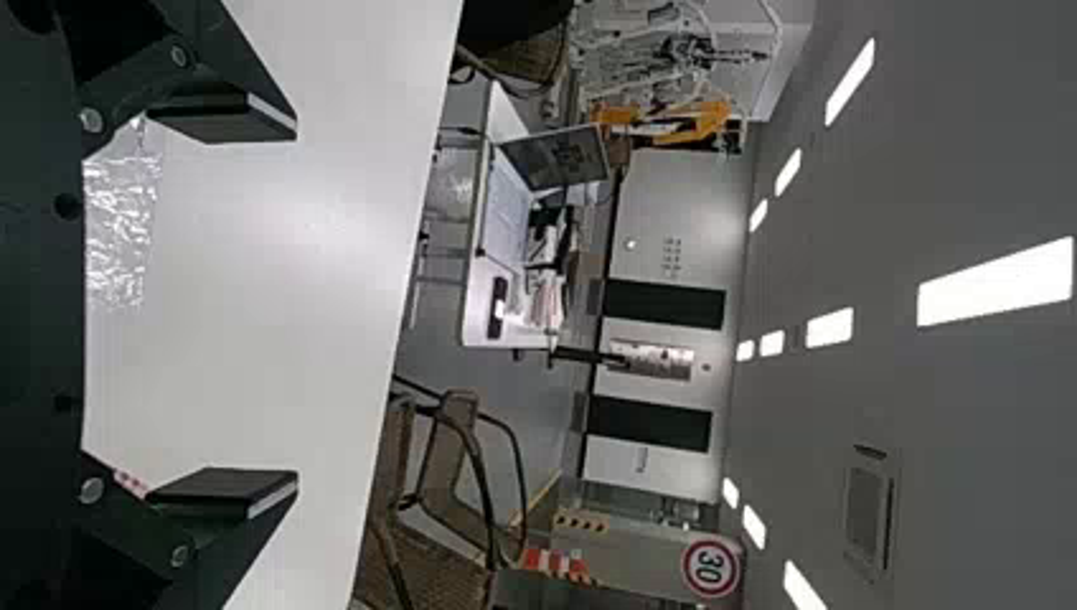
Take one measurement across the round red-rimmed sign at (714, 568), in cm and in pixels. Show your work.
Physical size ≈ 44.0 cm
Endpoints: (684, 568), (740, 568)
Apparent size = 740 - 684 = 56 px
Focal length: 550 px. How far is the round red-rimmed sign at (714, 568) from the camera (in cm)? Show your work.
Distance from the camera = focal length × physical size / apparent size = 550 × 44.0 / 56 = 432.1 cm
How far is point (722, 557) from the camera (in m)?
4.38
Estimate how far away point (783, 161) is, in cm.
773.9
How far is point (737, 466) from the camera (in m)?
8.24
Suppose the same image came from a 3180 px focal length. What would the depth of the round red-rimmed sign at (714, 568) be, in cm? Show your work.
Distance from the camera = focal length × physical size / apparent size = 3180 × 44.0 / 56 = 2498.6 cm
